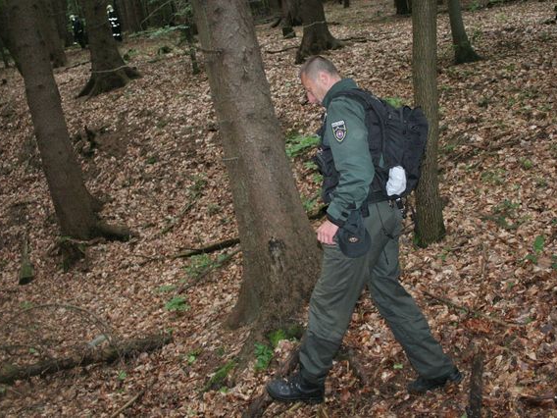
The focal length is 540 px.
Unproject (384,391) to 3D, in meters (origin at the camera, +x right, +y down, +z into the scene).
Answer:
(0.83, 1.42, 4.17)

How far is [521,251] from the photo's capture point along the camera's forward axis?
5.22 m

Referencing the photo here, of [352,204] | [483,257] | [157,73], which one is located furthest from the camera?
[157,73]

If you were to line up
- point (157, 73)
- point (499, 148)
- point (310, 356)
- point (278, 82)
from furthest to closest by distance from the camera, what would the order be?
point (157, 73) > point (278, 82) > point (499, 148) > point (310, 356)

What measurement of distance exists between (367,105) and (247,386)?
272 centimetres

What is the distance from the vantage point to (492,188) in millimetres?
6545

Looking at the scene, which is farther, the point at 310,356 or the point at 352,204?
the point at 310,356

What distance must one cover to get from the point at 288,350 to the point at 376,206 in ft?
6.24

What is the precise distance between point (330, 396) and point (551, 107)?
5.80 metres

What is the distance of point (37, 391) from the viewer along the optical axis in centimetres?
605

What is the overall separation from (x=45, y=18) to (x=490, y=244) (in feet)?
60.3

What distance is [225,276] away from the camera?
286 inches

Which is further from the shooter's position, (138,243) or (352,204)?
(138,243)

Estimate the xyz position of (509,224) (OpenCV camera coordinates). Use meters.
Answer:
(2.49, 0.16, 5.77)

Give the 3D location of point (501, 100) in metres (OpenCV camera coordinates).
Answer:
(3.57, -1.73, 8.57)

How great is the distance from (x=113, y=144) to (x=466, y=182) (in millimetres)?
8263

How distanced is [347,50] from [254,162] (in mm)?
9804

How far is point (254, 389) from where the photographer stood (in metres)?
4.73

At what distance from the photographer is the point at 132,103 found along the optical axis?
13.8 metres

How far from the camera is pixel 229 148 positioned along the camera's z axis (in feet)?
17.2

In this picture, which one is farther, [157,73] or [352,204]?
[157,73]

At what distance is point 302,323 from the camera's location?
5177 millimetres

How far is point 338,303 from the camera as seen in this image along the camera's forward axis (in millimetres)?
3860
